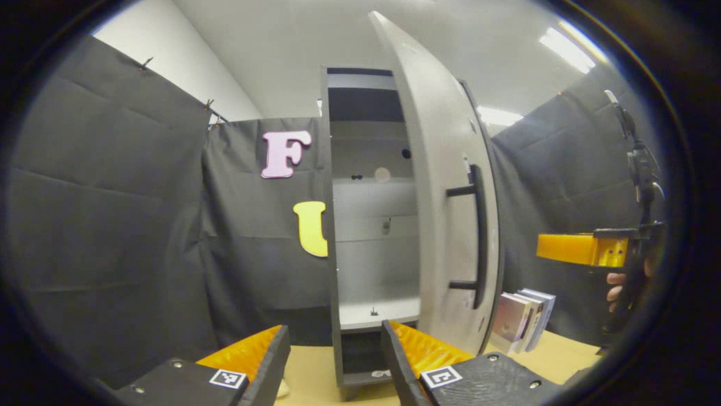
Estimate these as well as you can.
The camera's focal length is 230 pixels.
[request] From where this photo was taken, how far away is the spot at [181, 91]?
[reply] The spot at [181, 91] sits about 2.6 ft away.
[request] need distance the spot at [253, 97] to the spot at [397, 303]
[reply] About 10.6 ft, straight-line.
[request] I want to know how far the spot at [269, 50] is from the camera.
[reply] The spot at [269, 50] sits about 5.6 ft away.
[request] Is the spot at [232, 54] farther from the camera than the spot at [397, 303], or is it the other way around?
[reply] Looks like the spot at [232, 54].
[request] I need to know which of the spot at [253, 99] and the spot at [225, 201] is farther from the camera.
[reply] The spot at [253, 99], it's more distant.
